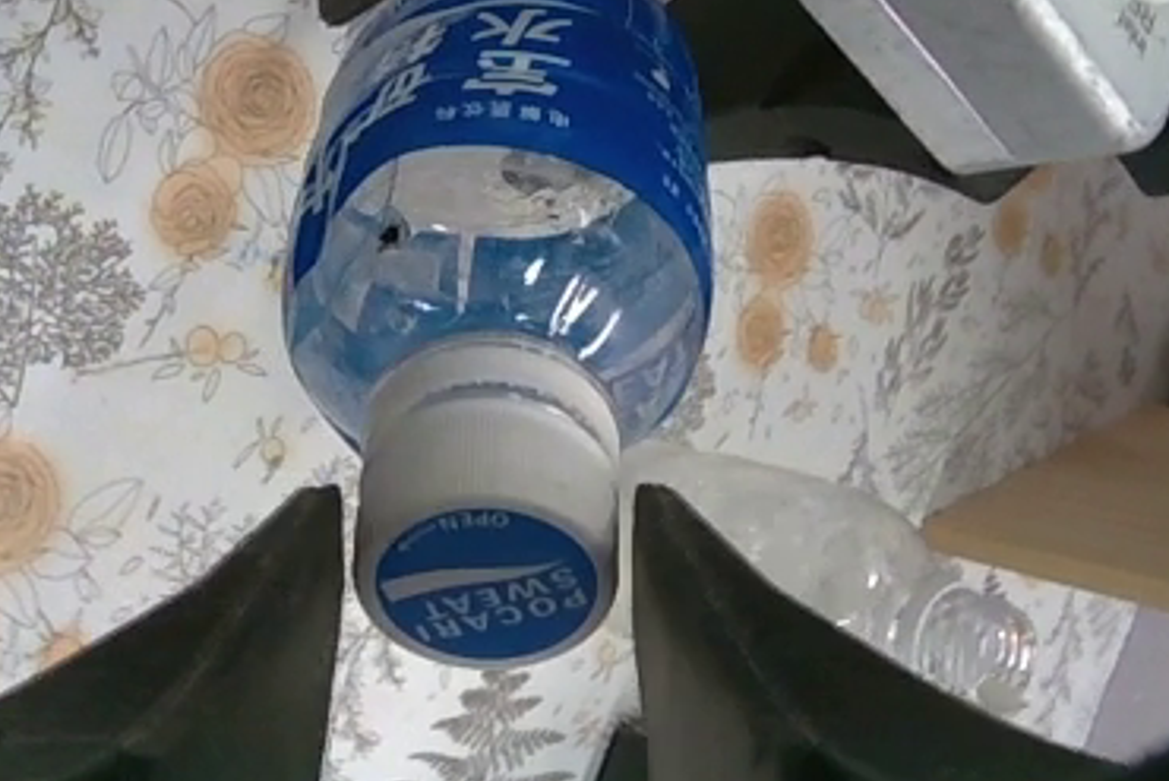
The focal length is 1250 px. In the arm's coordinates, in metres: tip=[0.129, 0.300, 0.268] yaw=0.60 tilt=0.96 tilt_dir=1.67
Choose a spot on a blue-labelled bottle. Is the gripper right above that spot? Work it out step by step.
Blue-labelled bottle: pixel (500, 276)
Going straight down, the gripper lands at: (485, 514)
Gap right in the image ≈ 0.006 m
Gap up in the image ≈ 0.028 m
Image right, in the arm's axes = (cos(yaw), sin(yaw)) = (cos(0.60), sin(0.60)) = (0.825, 0.565)
Image up, in the arm's axes = (-sin(yaw), cos(yaw)) = (-0.565, 0.825)
Move = gap right × image right + gap up × image up = 0.006 × (0.825, 0.565) + 0.028 × (-0.565, 0.825) = (-0.011, 0.026) m
Goal = tip + move = (0.129, 0.300) + (-0.011, 0.026) = (0.118, 0.326) m
Length of the move = √((-0.011)² + 0.026²) = 0.028 m
Lined up (within 0.02 m)? 0.028 ≥ 0.02, so no
